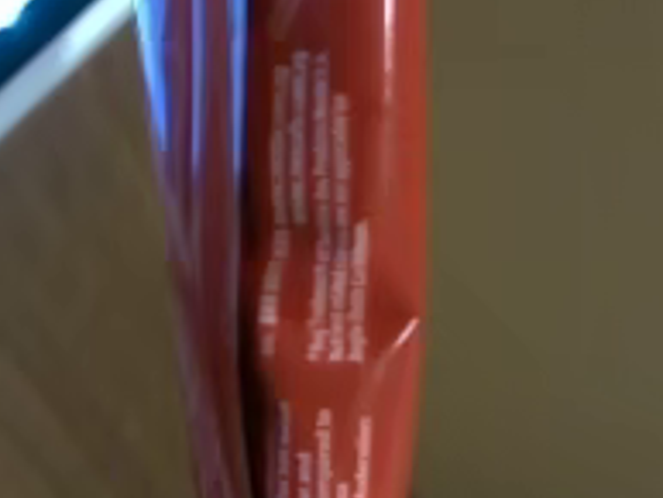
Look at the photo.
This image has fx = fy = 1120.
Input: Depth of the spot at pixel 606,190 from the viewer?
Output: 11.3 inches
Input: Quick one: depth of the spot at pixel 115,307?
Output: 11.2 inches
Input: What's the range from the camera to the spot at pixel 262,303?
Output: 3.1 inches
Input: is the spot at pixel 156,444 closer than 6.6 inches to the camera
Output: no
